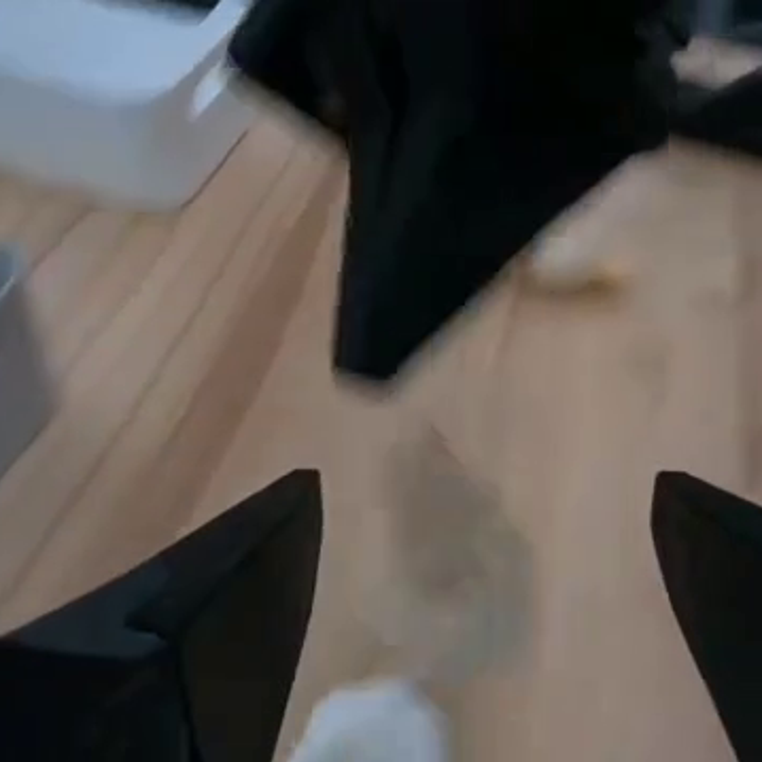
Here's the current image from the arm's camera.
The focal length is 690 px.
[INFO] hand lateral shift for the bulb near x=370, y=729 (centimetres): left: 3.2
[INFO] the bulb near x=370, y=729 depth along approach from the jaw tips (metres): 0.073
